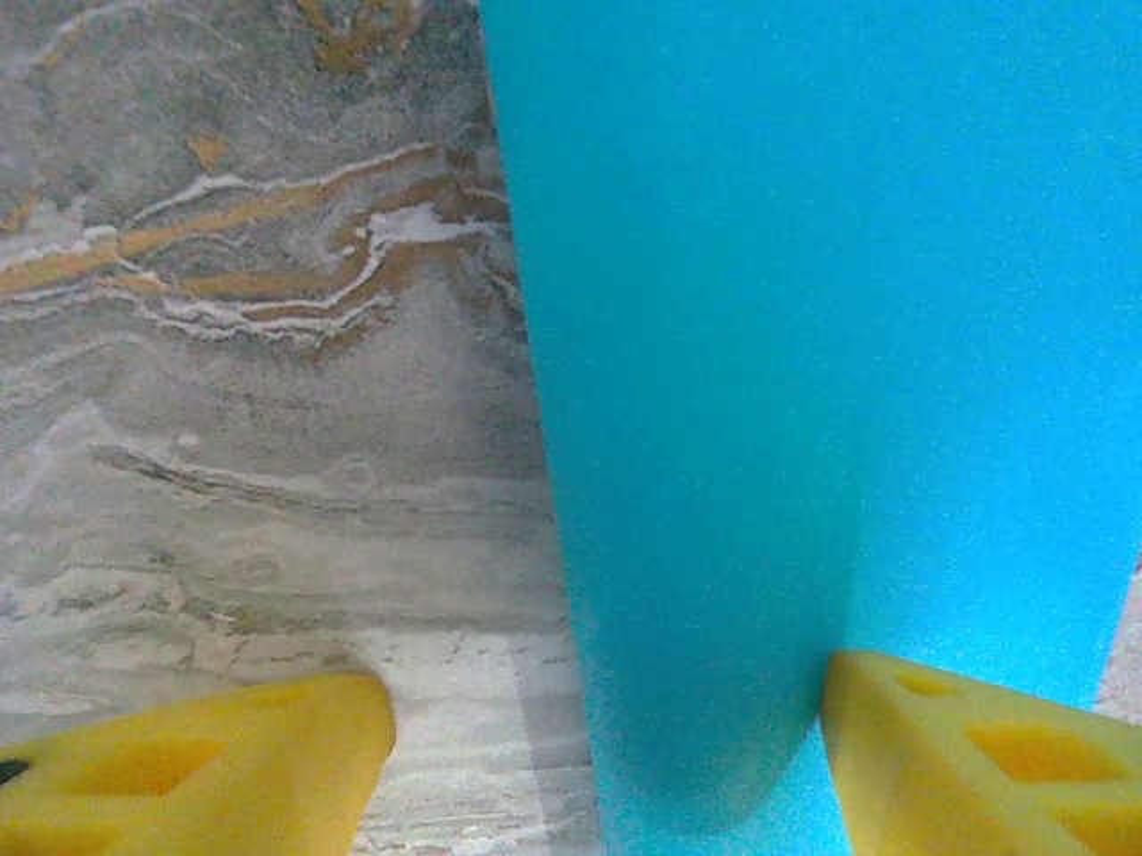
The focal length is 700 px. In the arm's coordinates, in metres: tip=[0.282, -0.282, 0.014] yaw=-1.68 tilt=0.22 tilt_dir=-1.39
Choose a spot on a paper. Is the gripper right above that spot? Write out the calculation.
Paper: at (786, 359)
Spot straight below the gripper: (589, 692)
Error right in the picture ≈ 0.019 m
Error up in the picture ≈ 0.046 m
Picture right, in the arm's axes = (cos(yaw), sin(yaw)) = (cos(-1.68), sin(-1.68)) = (-0.109, -0.994)
Picture up, in the arm's axes = (-sin(yaw), cos(yaw)) = (0.994, -0.109)
Move = error right × picture right + error up × picture up = 0.019 × (-0.109, -0.994) + 0.046 × (0.994, -0.109) = (0.044, -0.024) m
Target = tip + move = (0.282, -0.282) + (0.044, -0.024) = (0.326, -0.306) m
Length of the move = √(0.044² + (-0.024)²) = 0.050 m
Lined up (within 0.02 m)? 0.050 ≥ 0.02, so no
